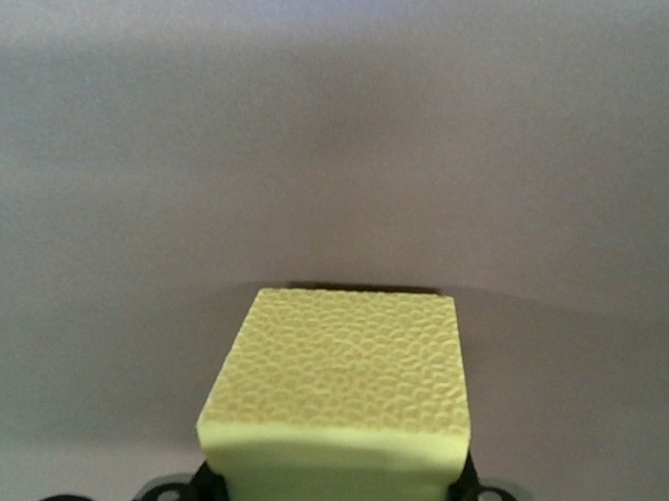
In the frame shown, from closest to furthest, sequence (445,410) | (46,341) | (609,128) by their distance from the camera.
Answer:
(445,410) → (609,128) → (46,341)

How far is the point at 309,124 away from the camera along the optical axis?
149mm

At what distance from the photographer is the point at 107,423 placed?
0.212m

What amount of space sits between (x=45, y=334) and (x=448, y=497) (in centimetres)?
14.9

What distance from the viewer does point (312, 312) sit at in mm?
155

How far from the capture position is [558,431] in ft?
0.612

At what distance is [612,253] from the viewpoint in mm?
154

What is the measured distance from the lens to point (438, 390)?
0.405 feet

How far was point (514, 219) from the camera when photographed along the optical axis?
0.154 meters

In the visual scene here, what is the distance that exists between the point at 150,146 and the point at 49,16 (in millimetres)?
40

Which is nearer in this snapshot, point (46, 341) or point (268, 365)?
point (268, 365)

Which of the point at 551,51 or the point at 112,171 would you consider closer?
the point at 551,51

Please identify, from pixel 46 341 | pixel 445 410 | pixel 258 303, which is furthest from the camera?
pixel 46 341

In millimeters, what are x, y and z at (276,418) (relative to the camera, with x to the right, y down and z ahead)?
(-12, 36, 117)

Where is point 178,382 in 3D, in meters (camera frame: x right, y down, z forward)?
(-0.055, 0.047, 0.198)

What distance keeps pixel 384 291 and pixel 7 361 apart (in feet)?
0.460

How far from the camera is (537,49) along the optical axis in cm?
13.3

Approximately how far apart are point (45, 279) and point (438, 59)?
0.143 metres

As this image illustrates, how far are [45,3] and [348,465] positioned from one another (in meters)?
0.137

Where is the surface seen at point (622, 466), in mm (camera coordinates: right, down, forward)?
(106, 80, 190)

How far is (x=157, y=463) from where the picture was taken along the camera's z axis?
21.9 cm

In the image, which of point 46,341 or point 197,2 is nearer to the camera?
point 197,2

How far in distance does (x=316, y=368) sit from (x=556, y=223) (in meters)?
0.080
